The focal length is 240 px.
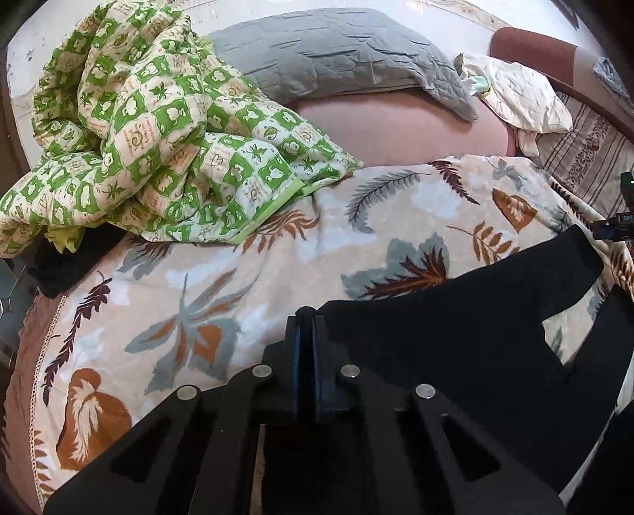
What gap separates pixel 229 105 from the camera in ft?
0.954

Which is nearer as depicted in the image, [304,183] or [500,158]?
[304,183]

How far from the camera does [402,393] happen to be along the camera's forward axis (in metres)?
0.066

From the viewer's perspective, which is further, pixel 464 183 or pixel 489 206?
pixel 464 183

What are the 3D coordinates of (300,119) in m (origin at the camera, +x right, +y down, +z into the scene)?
(-0.007, -0.227, 0.350)

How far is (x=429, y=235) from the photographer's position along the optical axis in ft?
0.934

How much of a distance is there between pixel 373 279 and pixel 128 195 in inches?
11.86

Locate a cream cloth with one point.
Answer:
(522, 94)

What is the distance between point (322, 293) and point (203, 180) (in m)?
0.221

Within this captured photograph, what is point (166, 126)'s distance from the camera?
20.6 centimetres

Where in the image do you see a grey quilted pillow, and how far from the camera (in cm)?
(337, 59), 31.9 cm

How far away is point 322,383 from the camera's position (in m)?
0.073

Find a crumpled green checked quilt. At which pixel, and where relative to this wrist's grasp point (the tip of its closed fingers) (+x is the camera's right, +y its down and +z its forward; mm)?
[138,138], offset (-173, -161, 59)

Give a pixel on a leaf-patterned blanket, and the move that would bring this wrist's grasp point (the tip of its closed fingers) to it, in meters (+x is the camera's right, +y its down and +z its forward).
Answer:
(237, 277), offset (-0.069, -0.016, 0.114)

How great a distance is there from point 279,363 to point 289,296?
0.476ft

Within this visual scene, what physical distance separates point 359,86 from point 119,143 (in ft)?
1.354

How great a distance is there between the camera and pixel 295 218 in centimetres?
31.5

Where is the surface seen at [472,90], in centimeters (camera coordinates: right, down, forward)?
(45.5, -45.7, 42.2)

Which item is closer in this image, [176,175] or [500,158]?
[176,175]

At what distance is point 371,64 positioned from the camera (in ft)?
1.070

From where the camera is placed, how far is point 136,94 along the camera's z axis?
17.2cm
